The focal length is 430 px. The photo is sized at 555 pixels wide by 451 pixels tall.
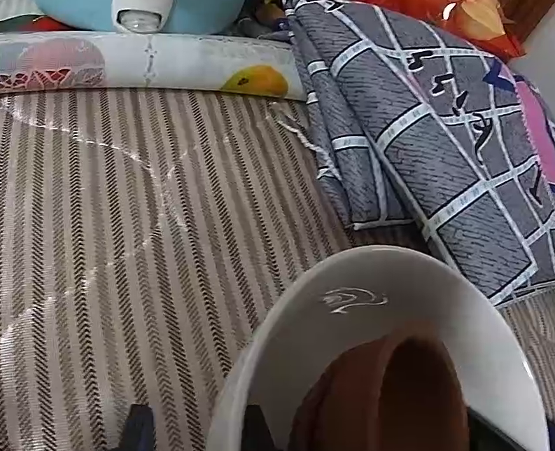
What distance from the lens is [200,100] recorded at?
0.224m

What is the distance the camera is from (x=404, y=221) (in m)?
0.215

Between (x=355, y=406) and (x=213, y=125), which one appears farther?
(x=213, y=125)

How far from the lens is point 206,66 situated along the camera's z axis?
21.0cm

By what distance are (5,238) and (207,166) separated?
96 millimetres

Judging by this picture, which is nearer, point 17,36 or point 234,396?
point 234,396

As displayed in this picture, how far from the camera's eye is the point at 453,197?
176 millimetres

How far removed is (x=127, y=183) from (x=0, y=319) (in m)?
0.078

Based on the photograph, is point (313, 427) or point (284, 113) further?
point (284, 113)

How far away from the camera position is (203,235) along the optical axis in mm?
175

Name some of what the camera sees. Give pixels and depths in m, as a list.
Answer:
- folded grey checked cloth (446,145): 0.181 m
- fruit-print mat (61,68): 0.176 m
- white bowl (348,306): 0.127 m

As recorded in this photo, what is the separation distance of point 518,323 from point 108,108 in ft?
0.872

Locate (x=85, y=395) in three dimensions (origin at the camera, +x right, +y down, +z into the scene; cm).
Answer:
(-6.1, 5.3, 11.9)

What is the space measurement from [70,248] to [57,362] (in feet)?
0.148

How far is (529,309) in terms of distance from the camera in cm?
25.5

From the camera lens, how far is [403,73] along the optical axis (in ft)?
0.713

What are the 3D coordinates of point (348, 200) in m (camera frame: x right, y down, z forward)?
(0.035, -0.013, 0.209)

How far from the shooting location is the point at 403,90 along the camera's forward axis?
0.189 meters
